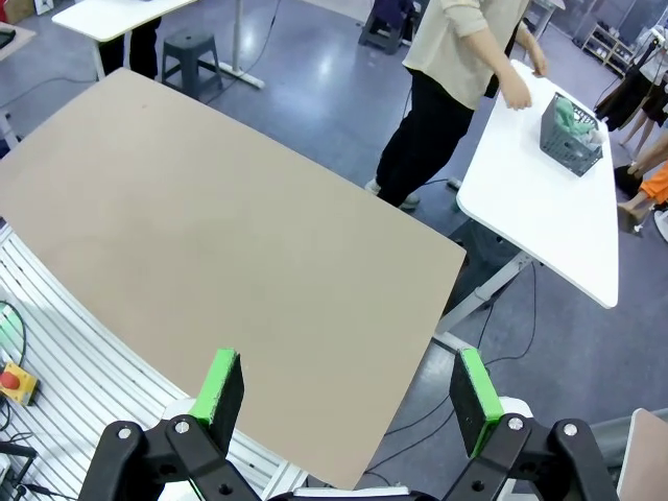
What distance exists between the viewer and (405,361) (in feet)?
2.305

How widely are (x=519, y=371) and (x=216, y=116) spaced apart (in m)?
1.776

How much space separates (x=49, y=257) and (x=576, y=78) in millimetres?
5754

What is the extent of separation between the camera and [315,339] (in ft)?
2.269

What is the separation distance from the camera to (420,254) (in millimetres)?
835

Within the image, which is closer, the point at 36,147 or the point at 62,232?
the point at 62,232

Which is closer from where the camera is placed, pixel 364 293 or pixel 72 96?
pixel 364 293

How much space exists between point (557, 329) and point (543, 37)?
5159 millimetres

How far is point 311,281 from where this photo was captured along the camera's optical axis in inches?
29.49

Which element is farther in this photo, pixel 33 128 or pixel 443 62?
pixel 33 128

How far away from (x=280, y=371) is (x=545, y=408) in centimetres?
165.1

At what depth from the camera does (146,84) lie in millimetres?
961

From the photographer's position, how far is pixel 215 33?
8.664 ft

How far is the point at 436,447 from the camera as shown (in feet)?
4.852

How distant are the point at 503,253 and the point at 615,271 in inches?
22.09

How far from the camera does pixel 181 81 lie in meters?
2.228

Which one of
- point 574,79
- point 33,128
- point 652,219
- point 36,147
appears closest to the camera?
point 36,147

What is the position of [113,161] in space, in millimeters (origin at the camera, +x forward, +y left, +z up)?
(801, 549, 236)

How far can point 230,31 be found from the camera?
2.691 metres

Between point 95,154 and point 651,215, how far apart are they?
13.984 feet

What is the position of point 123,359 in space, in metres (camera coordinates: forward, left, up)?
(0.719, 0.465, -0.224)

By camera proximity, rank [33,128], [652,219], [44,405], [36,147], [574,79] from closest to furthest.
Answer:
[44,405], [36,147], [33,128], [652,219], [574,79]

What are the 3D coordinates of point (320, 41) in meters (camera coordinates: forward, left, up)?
(2.852, 0.130, 1.828)
